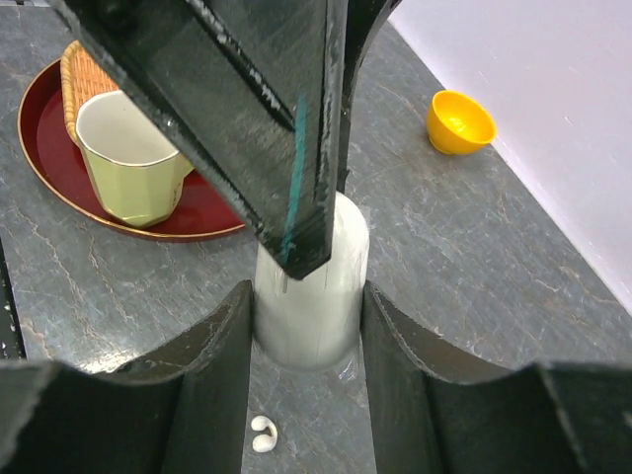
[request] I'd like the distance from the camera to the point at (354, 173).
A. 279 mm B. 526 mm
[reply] B. 526 mm
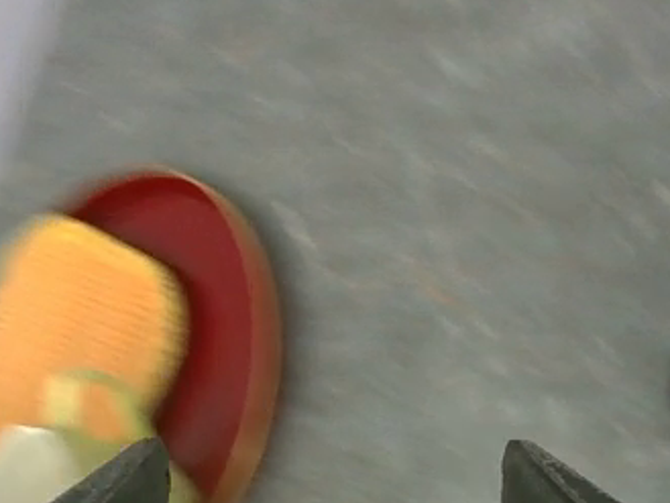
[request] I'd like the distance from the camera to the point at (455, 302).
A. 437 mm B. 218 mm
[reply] A. 437 mm
